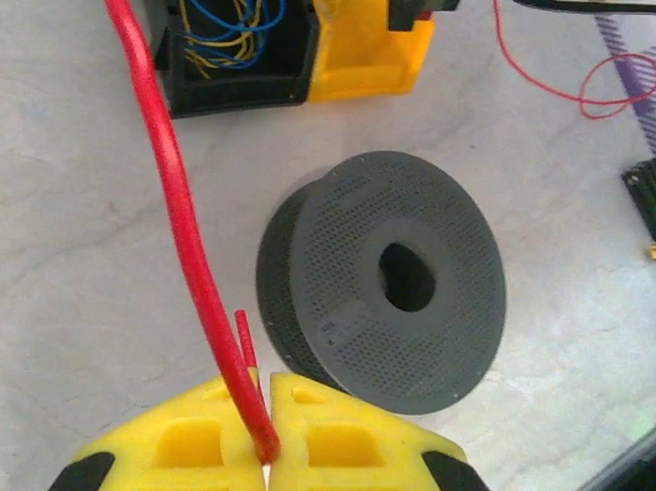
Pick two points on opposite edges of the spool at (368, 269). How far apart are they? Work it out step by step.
True span ≈ 20.5 cm
Edges: (268, 228), (502, 325)
Span in the image = √((502 − 268)² + (325 − 228)²) = 253 px
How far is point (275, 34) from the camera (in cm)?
41.6
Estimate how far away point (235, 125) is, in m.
0.42
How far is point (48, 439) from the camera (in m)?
0.31
